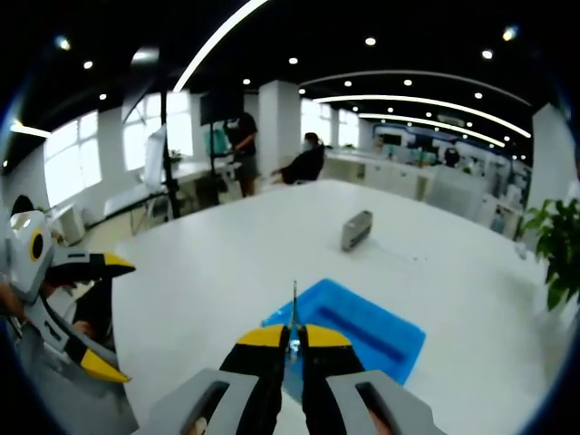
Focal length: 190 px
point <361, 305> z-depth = 23.3 cm.
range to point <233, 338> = 23.3 cm.
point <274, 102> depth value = 307.5 cm.
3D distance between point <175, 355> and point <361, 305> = 26.8 cm.
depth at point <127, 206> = 48.5 cm.
